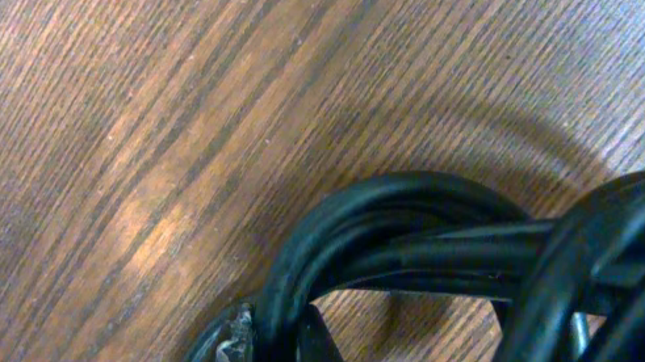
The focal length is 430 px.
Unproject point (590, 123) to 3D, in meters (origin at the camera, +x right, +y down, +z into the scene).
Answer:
(0.061, -0.013, 0.103)

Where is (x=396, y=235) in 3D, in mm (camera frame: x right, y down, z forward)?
(17, 13, 102)

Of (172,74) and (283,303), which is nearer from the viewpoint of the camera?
(283,303)

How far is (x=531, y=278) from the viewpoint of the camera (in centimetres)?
7.3

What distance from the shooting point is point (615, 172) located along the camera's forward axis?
10.3 centimetres

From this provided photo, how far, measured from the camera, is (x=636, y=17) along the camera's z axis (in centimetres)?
10.1

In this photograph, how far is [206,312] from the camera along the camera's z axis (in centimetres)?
11.4

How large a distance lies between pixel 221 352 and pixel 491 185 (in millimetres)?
73

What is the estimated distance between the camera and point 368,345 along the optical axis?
109 millimetres

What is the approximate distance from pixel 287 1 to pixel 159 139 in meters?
0.050

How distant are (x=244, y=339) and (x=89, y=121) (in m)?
0.080

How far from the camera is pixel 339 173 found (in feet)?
0.358

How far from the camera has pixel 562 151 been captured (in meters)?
0.104

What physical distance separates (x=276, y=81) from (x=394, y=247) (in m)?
0.051

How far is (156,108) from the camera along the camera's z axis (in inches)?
4.46

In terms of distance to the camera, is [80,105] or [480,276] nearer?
[480,276]

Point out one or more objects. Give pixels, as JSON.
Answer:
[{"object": "cables", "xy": [415, 202]}]
